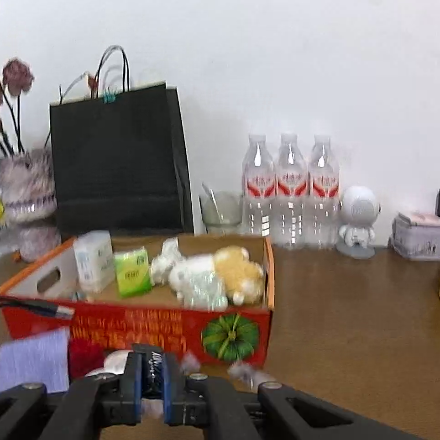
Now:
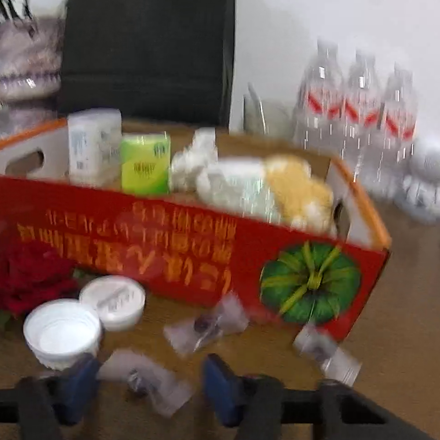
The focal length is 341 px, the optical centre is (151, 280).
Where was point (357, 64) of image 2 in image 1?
[283, 145]
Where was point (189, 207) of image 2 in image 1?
[156, 308]
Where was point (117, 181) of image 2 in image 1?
[115, 285]
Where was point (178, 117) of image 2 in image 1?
[150, 225]
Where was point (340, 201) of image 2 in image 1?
[266, 274]
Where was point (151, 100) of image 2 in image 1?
[129, 214]
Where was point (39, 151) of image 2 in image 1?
[56, 269]
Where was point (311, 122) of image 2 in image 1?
[253, 204]
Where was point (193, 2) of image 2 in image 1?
[147, 131]
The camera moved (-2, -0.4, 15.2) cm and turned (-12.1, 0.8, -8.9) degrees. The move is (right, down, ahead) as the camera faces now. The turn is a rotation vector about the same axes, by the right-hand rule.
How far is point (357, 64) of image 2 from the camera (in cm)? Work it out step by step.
Same point in image 1: (283, 145)
Lens distortion: too large to triangulate
Estimated depth: about 35.8 cm
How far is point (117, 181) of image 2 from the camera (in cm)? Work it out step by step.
Same point in image 1: (115, 285)
Lens distortion: small
With the camera's turn undone = (115, 285) rotated by (12.1, -0.8, 8.9) degrees = (115, 206)
Disparity in y = 206 - 181 = 25 px
Pixels from centre = 206 - 280 = -74 px
Depth = (focal length * move down - pixels from centre * move ahead) / disparity = (341 * (-0.4) - (-74) * 15.2) / 25 = (-136.4 - (-1124.8)) / 25 = 988.4 / 25 = 39.5 cm
